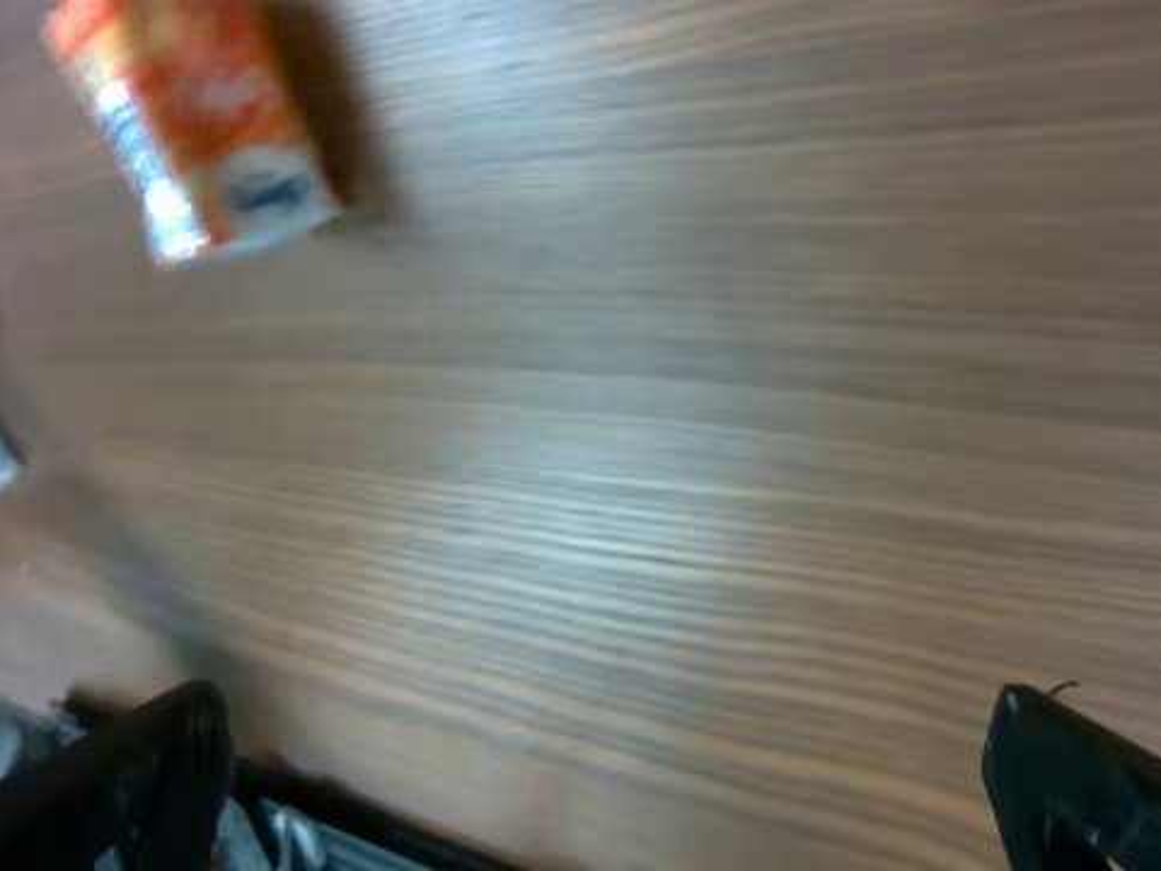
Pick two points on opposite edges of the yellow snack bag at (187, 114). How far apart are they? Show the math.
Real size ~ 5.3 cm
Endpoints: (111, 146), (281, 76)
Size in the image = sqrt((281 - 111)**2 + (146 - 76)**2) = 184 px
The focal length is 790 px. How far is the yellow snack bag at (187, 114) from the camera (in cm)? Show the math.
Depth = focal length * real size / size in the image = 790 * 5.3 / 184 = 22.8 cm
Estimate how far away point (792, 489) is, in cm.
22.6
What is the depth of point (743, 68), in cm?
18.4
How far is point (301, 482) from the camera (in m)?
0.339
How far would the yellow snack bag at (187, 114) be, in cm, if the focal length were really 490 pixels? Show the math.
Depth = focal length * real size / size in the image = 490 * 5.3 / 184 = 14.1 cm
